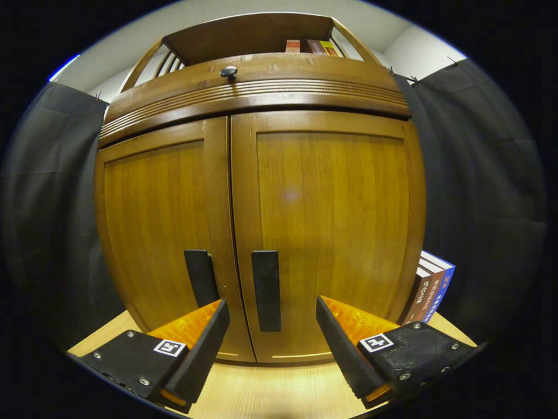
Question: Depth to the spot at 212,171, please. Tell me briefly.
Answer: About 22.3 centimetres.

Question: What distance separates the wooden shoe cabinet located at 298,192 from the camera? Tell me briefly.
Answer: About 22.5 centimetres from the camera.

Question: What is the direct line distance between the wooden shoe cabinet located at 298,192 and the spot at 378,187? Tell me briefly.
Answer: approx 11.2 centimetres

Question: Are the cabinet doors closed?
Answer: Yes, both doors are closed.

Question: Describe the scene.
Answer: A brown wooden cabinet with two closed doors and a drawer above them stands in front of the gripper, with dark cloth hanging on both sides. The two gripper fingers, with orange inner faces and black-and-white markers, reach in from the bottom. A few books are at the right, and some more items sit on top of the cabinet.

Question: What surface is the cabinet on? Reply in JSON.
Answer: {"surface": "light wood-like surface"}

